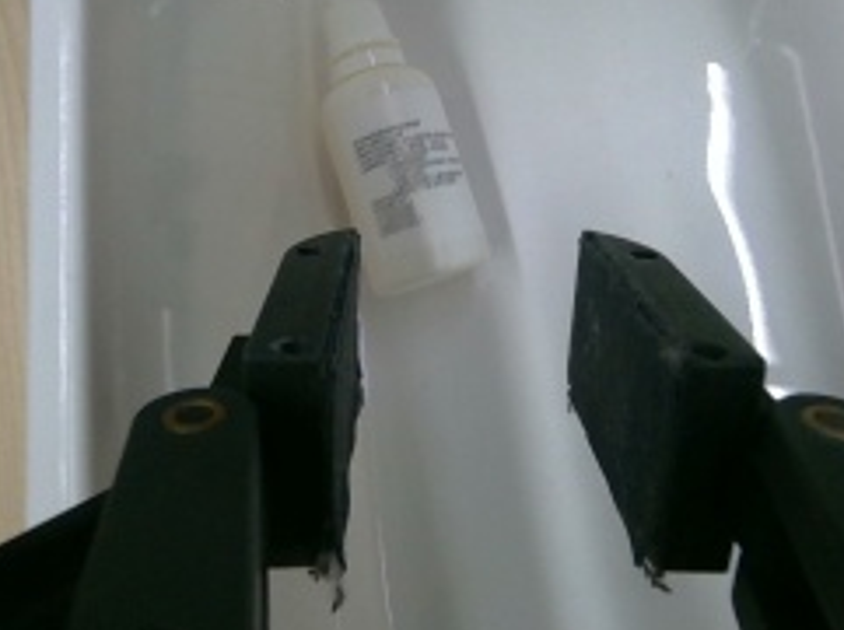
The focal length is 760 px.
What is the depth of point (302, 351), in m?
0.073
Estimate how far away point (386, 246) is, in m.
0.187
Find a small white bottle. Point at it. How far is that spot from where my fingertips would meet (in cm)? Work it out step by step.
Where the fingertips would meet: pixel (451, 279), depth ≈ 11.2 cm
Small white bottle: pixel (390, 138), depth ≈ 18.8 cm
Forward = object depth - fingertip depth = 18.8 - 11.2 = 7.6 cm
Right of the fingertips ≈ -0.9 cm
Down from the fingertips ≈ -3.0 cm
Straight-line distance = √(forward² + right² + down²) = √(7.6² + (-0.9)² + (-3.0)²) = 8.2 cm
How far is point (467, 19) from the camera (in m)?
0.221
